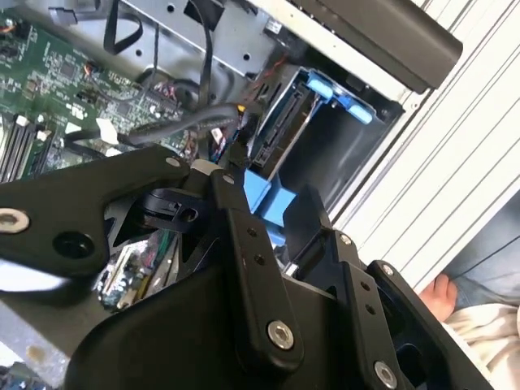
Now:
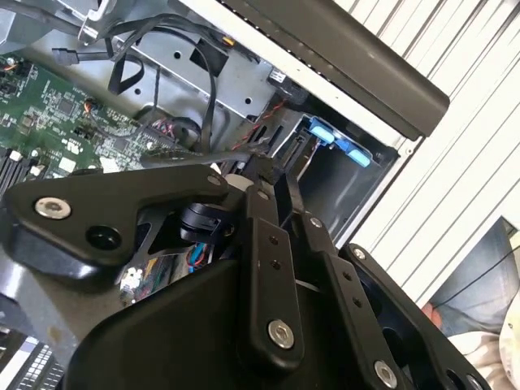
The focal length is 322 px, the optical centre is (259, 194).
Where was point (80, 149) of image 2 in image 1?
[84, 114]
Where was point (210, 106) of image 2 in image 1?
[206, 63]
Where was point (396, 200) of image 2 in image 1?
[410, 166]
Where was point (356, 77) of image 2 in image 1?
[355, 22]
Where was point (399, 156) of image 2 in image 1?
[404, 111]
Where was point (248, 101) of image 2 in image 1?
[246, 57]
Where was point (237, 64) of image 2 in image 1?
[234, 16]
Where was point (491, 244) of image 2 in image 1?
[514, 215]
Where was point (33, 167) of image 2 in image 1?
[40, 132]
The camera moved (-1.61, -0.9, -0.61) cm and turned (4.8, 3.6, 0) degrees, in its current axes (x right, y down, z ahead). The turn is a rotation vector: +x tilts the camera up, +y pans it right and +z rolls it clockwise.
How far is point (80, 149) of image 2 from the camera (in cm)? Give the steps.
Match in image 1: (84, 114)
Lens distortion: small
Corrected for the turn = (84, 114) rotated by (-4.8, -3.6, 0) degrees = (60, 140)
Parallax in x = 60 − 80 = -20 px
Pixels from centre = 60 − 259 = -199 px
Depth = (focal length × move right − pixels from centre × move ahead) ÷ parallax = (322 × (-1.61) − (-199) × (-0.61)) ÷ (-20) = (-518.42 − 121.39) ÷ (-20) = -639.81 ÷ (-20) = 32.0 cm
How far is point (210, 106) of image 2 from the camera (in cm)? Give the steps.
Match in image 1: (206, 63)
Lens distortion: small
Corrected for the turn = (206, 63) rotated by (-4.8, -3.6, 0) degrees = (187, 92)
Parallax in x = 187 − 210 = -23 px
Pixels from centre = 187 − 259 = -72 px
Depth = (focal length × move right − pixels from centre × move ahead) ÷ parallax = (322 × (-1.61) − (-72) × (-0.61)) ÷ (-23) = (-518.42 − 43.92) ÷ (-23) = -562.34 ÷ (-23) = 24.4 cm
